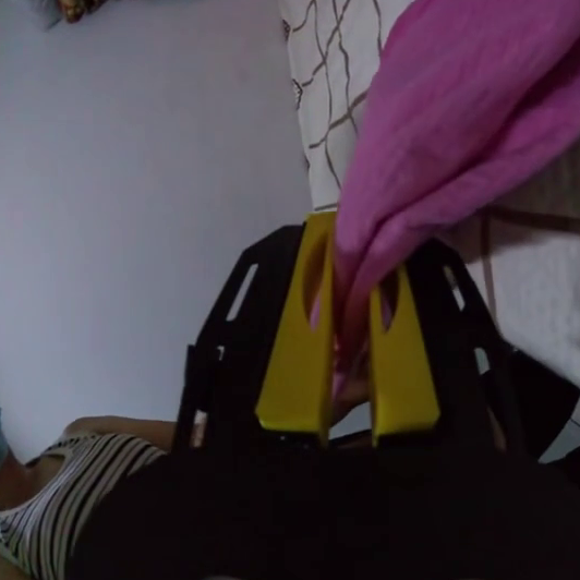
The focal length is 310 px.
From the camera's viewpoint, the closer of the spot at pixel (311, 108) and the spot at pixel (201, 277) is the spot at pixel (311, 108).
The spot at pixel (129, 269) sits 1.2 m from the camera.
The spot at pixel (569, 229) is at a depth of 0.2 m.
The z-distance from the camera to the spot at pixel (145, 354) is 1.3 m.
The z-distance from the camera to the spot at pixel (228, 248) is 1.2 m.
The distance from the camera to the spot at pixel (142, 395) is 1.3 m.
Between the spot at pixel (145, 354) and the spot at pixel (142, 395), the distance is 0.2 m.
